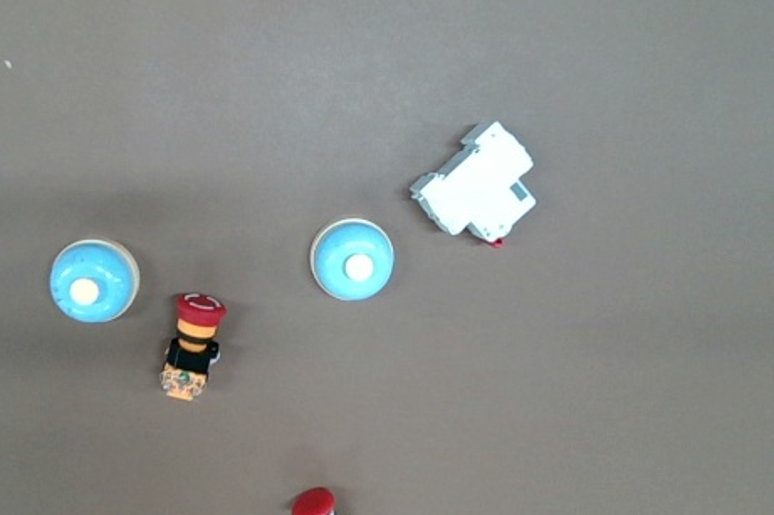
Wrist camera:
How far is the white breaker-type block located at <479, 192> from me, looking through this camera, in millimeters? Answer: Its depth is about 468 millimeters.
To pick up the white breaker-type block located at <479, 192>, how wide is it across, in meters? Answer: The white breaker-type block located at <479, 192>: about 0.080 meters.
